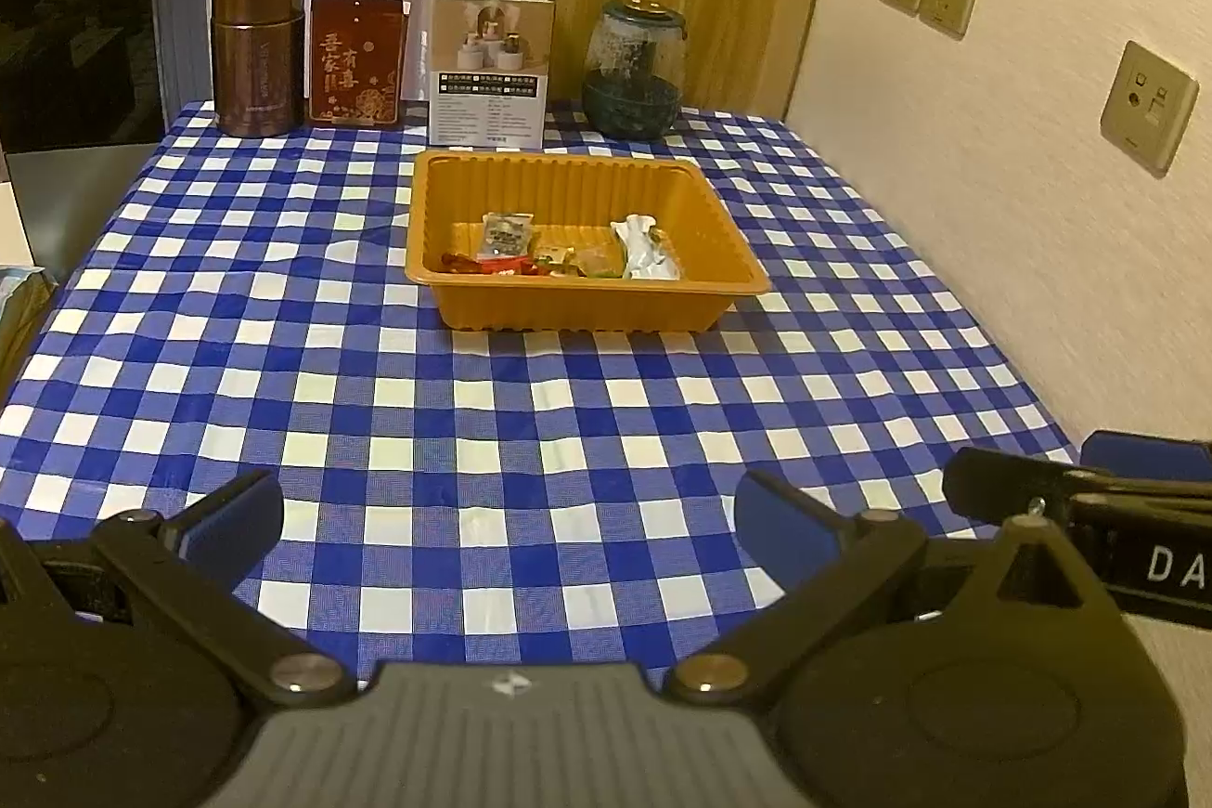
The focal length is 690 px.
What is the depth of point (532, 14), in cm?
70.9
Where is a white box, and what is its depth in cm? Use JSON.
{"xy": [494, 64], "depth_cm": 74.4}
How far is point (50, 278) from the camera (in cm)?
104.8
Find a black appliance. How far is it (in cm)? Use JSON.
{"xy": [74, 16], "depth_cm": 80.5}
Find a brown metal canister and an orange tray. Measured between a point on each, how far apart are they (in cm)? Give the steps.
Brown metal canister: pixel (257, 50), depth ~ 71.3 cm
Orange tray: pixel (585, 299), depth ~ 51.5 cm
Offset across the image ~ 44.5 cm
Depth offset = 71.3 - 51.5 = 19.8 cm
Straight-line distance = sqrt(offset across the image**2 + depth offset**2) = sqrt(44.5**2 + 19.8**2) = 48.7 cm
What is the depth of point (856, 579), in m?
0.07
